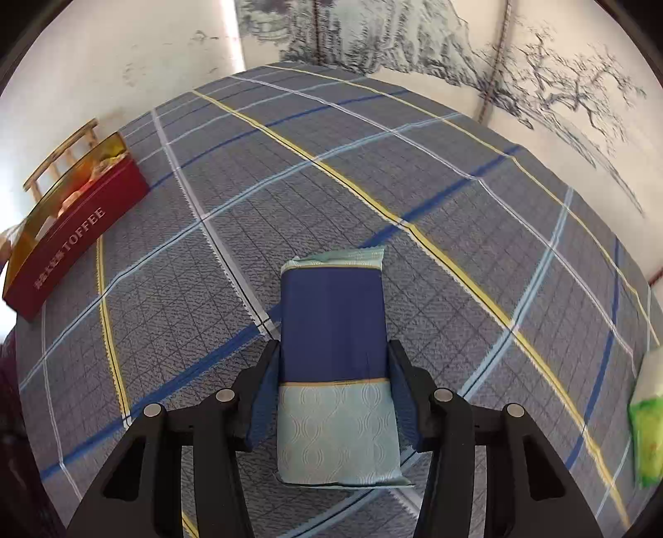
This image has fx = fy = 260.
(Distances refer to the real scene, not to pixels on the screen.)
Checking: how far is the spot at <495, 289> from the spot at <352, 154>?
16.8 cm
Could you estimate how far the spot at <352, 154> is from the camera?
21.7 cm
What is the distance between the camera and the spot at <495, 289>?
14.3 cm
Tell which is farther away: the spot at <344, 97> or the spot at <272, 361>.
The spot at <344, 97>
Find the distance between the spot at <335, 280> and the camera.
12.7 cm
